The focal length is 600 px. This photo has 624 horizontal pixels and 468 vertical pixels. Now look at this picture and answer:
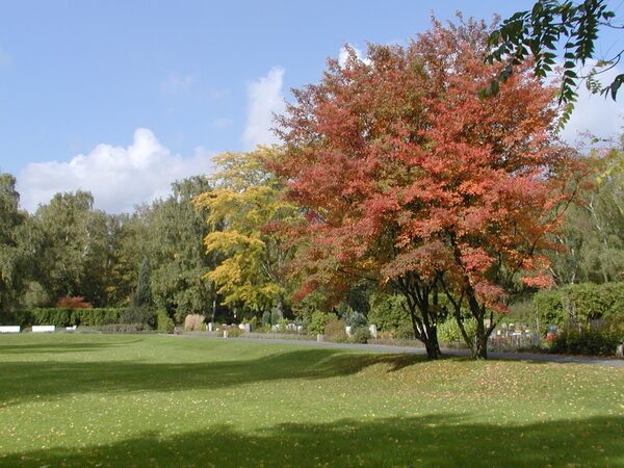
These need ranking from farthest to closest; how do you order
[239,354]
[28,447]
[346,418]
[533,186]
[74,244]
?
1. [74,244]
2. [239,354]
3. [533,186]
4. [346,418]
5. [28,447]

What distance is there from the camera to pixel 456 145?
15594 millimetres

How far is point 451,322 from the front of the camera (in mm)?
27969

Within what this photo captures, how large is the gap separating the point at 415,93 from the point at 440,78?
4.06 ft

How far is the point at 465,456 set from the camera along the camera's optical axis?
6.95 metres

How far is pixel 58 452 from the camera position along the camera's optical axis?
7.63m

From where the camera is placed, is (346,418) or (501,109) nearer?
(346,418)

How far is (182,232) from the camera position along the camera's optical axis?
2263 inches

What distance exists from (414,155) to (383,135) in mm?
1225

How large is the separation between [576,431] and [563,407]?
9.99 feet

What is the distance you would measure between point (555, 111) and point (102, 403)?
1344cm

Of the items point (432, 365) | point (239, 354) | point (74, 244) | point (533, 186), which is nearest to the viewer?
point (533, 186)

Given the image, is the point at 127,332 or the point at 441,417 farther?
the point at 127,332

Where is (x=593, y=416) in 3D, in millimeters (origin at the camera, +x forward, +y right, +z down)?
(9938, 4656, 3021)

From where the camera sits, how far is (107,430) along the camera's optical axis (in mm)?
9336

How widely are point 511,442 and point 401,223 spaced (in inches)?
332

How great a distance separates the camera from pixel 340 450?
24.4ft

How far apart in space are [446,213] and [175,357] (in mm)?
19958

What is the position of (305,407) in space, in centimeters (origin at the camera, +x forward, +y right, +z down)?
(1178, -13, 340)

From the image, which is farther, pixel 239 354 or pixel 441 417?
pixel 239 354

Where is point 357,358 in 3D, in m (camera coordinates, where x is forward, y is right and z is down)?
(23.20, 1.75, 4.80)

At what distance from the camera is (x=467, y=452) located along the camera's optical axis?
7117mm

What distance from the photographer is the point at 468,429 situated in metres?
8.81
